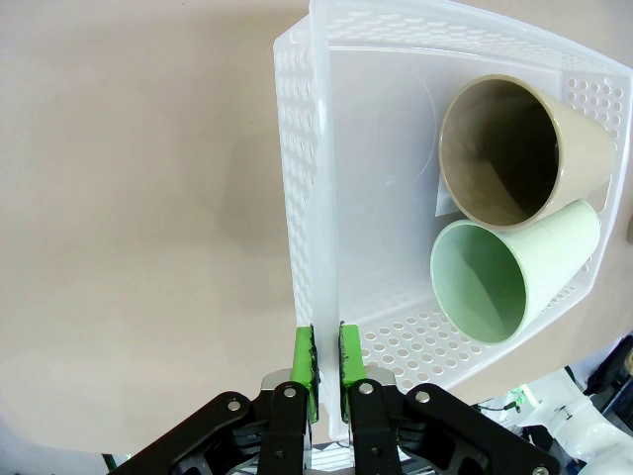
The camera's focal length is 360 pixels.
The surface at 288,305 lies at roughly 11.1 inches from the camera.
Of the surface at 47,49 and the surface at 270,393, the more distant from the viewpoint is the surface at 47,49.
Between the surface at 469,439 and the surface at 405,258, the lens is nearest to the surface at 469,439.
The surface at 52,391 is at a depth of 10.9 inches.
